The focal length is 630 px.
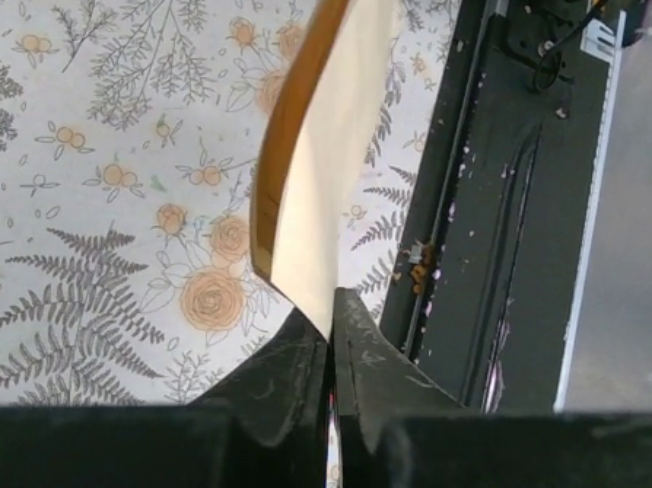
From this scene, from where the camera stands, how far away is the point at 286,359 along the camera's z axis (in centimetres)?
9.8

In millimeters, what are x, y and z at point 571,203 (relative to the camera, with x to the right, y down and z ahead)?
(198, -33, 499)

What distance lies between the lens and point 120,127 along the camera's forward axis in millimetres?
394

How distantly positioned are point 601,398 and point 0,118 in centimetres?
46.4

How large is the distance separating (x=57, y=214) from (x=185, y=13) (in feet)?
0.52

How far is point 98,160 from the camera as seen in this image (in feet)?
1.27

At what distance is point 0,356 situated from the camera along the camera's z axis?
0.35 meters

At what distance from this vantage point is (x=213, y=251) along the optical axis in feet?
1.32

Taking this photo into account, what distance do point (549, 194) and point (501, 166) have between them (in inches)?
1.84

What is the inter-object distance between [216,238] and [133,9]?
159mm

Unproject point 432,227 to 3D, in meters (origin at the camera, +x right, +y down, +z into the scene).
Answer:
(0.079, -0.012, 0.466)

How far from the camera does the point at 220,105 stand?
417mm

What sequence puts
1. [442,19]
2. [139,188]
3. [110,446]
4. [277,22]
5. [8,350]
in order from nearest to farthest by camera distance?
[110,446] → [8,350] → [139,188] → [277,22] → [442,19]

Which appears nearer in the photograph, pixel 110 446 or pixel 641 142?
pixel 110 446

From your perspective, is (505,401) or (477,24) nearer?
(505,401)

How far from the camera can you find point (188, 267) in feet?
1.30

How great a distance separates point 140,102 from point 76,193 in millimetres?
71

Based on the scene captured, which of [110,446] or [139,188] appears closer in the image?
[110,446]

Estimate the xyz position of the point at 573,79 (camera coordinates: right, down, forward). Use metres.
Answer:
(0.209, -0.139, 0.517)

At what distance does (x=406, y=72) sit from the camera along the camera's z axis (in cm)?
46.6

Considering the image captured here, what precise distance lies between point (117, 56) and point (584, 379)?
0.41 meters

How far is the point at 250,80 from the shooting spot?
0.43m

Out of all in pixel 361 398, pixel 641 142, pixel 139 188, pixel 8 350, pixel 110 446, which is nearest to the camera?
pixel 110 446
